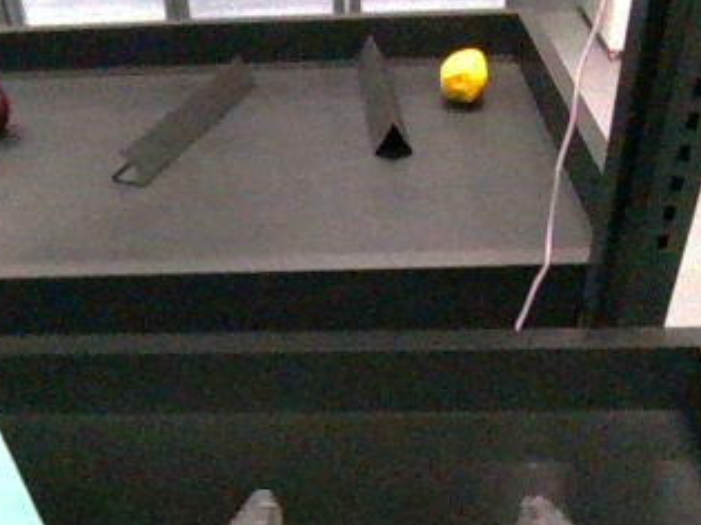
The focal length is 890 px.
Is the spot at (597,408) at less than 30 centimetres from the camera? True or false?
False
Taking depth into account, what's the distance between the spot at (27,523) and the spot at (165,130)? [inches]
41.0 inches
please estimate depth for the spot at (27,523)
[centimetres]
19.7 centimetres
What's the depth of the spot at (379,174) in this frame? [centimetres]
110.4 centimetres
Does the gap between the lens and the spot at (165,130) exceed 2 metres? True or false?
False
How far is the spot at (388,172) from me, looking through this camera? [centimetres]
110.4 centimetres
